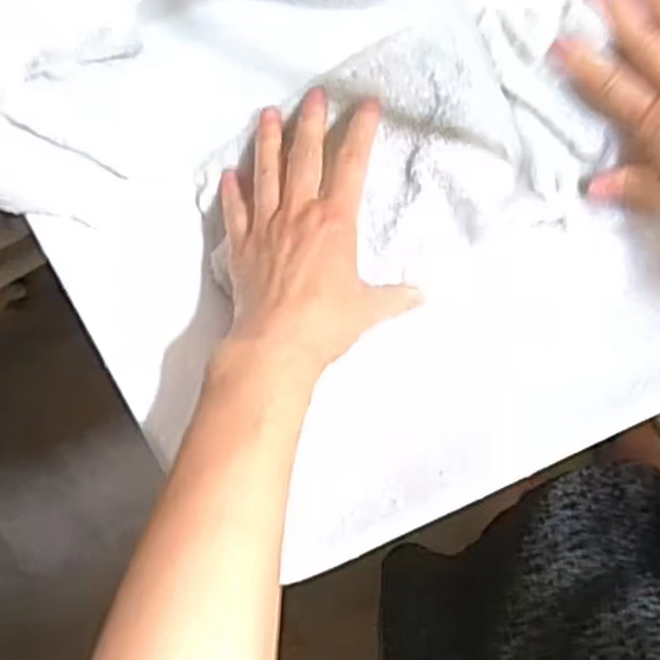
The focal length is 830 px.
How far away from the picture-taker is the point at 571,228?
50.6 centimetres

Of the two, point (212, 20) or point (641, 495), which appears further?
point (641, 495)

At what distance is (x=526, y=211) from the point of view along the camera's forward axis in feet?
1.68

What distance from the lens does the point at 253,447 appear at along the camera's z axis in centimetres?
39.2

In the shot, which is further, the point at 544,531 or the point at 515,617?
the point at 544,531

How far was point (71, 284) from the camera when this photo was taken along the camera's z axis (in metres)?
0.47

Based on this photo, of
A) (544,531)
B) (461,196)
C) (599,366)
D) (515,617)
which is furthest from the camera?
(544,531)

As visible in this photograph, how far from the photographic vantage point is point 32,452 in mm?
1413

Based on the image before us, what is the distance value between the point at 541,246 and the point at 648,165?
0.08m

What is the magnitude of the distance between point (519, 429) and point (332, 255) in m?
0.14

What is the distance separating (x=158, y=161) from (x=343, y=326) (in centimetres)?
18.0

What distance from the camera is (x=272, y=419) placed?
399 millimetres

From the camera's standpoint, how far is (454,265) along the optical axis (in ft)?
1.72

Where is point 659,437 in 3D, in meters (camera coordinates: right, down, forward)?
(0.480, 0.156, 1.179)

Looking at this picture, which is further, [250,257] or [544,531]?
[544,531]

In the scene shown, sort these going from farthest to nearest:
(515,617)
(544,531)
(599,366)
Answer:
(544,531)
(515,617)
(599,366)

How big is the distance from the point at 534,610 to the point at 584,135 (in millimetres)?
425

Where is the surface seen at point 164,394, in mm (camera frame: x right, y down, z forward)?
(-91, 35, 482)

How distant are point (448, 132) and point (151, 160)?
18.9 centimetres

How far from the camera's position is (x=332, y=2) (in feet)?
1.61

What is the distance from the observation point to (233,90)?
55.9 cm

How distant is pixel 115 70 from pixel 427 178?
20.4 centimetres

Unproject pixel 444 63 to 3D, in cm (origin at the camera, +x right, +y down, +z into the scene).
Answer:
(7.2, -16.8, 50.5)
